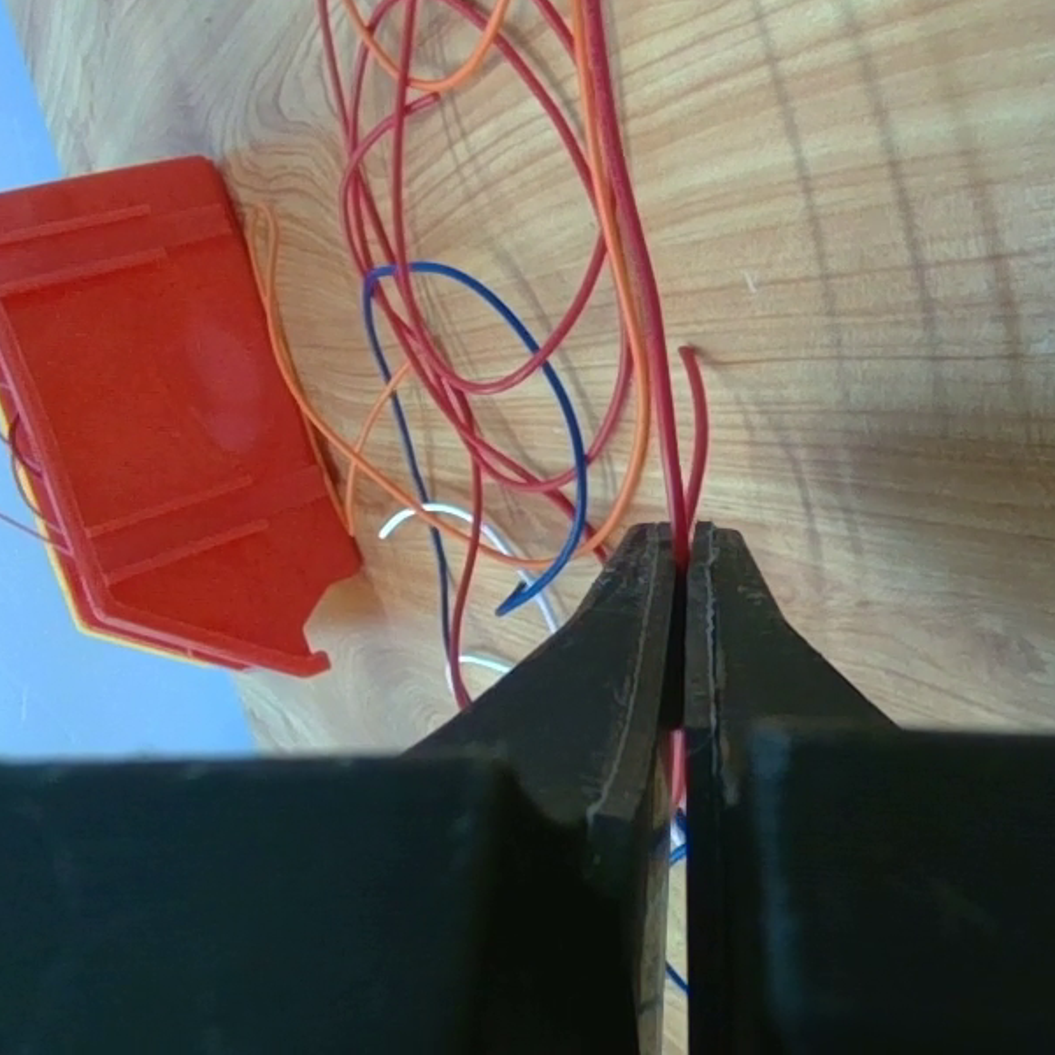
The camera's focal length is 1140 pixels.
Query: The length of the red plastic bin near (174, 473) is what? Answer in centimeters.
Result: It comes to about 15.6 centimeters.
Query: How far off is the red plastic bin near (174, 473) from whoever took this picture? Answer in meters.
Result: Estimated at 0.342 meters.
